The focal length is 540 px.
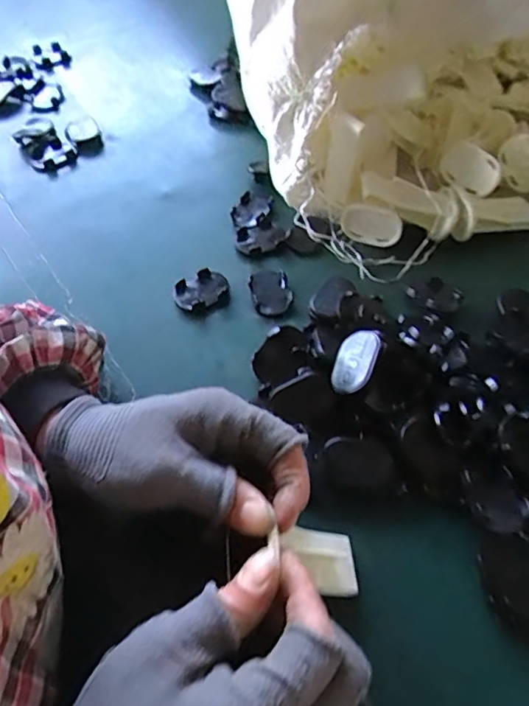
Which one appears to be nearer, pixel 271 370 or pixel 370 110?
pixel 271 370

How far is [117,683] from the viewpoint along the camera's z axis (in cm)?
20.6

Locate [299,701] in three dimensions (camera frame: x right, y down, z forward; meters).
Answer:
(0.013, 0.126, 0.196)

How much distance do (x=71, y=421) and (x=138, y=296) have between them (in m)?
0.16

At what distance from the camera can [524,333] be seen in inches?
14.81

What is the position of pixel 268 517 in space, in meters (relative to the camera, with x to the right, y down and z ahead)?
(0.002, 0.075, 0.247)

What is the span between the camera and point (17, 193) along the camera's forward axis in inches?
19.02

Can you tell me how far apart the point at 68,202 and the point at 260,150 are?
0.591ft

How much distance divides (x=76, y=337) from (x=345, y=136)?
0.832 ft

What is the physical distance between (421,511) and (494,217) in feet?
0.89

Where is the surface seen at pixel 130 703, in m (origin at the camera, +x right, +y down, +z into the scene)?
(-0.049, 0.128, 0.199)

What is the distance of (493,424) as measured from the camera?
324 millimetres

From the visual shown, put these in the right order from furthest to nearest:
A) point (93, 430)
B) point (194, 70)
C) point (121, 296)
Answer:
point (194, 70)
point (121, 296)
point (93, 430)

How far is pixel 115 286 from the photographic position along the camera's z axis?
421mm

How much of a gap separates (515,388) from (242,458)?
0.675 ft

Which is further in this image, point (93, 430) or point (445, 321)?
point (445, 321)

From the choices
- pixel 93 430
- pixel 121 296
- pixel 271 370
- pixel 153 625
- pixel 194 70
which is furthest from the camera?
pixel 194 70

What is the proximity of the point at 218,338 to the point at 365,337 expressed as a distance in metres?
0.11

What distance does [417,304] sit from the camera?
0.40 metres

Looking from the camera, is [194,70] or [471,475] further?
[194,70]

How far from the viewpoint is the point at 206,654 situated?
8.36 inches

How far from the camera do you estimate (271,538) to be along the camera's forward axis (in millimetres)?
244

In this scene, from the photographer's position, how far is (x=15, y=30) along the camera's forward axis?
2.143 ft
